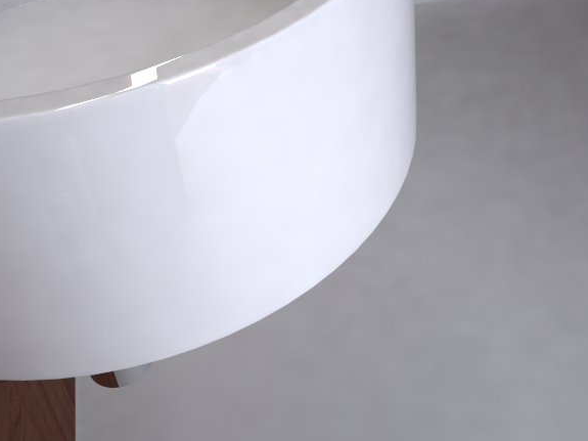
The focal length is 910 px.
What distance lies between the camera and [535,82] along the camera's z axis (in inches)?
70.3

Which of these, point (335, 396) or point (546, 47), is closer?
point (335, 396)

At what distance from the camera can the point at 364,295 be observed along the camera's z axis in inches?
56.3

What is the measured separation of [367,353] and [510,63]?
0.79m

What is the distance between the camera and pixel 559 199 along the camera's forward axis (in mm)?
1538

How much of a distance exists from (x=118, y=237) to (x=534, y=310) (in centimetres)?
106

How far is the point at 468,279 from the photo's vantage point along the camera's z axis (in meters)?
1.43

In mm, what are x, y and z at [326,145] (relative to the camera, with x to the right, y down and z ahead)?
(17, -38, 456)

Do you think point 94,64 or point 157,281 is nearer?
point 157,281

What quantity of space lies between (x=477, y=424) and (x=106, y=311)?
893 mm

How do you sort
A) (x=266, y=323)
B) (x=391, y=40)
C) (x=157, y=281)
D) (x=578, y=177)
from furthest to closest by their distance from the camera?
(x=578, y=177), (x=266, y=323), (x=391, y=40), (x=157, y=281)

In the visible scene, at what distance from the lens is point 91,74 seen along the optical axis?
667 millimetres

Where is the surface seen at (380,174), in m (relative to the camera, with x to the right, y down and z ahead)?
(0.05, -0.03, 0.52)

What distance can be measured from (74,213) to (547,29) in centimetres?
170

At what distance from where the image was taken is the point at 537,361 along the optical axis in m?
1.30

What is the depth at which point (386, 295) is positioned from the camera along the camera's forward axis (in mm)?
1426

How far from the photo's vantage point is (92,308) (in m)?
0.45

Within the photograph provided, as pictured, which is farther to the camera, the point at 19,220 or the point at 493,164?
the point at 493,164

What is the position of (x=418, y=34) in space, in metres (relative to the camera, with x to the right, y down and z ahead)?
(0.27, -0.41, 1.96)

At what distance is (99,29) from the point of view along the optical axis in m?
0.71

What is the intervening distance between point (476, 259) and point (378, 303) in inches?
7.1

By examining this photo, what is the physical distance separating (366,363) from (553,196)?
0.47 m

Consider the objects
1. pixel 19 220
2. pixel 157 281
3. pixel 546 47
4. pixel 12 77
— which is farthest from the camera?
pixel 546 47
